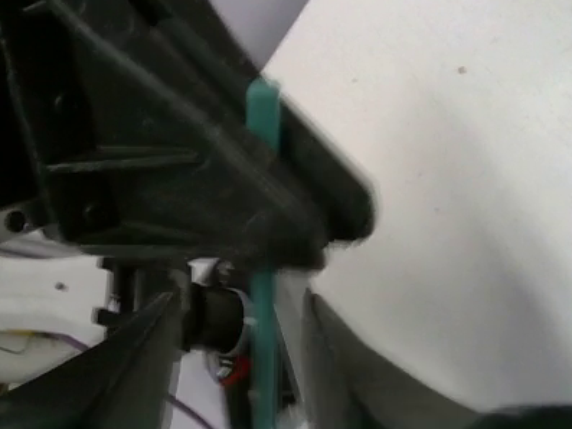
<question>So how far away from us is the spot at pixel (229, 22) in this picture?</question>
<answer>~655mm</answer>
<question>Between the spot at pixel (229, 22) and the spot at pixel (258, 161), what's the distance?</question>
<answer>~576mm</answer>
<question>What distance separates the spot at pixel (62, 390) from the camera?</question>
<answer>~80mm</answer>
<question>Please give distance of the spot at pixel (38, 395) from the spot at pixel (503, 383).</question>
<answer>~308mm</answer>
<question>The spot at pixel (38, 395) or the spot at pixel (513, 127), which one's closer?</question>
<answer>the spot at pixel (38, 395)</answer>
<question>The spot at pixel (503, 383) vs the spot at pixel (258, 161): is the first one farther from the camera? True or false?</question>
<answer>true</answer>
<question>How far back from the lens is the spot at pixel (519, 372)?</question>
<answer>~322mm</answer>
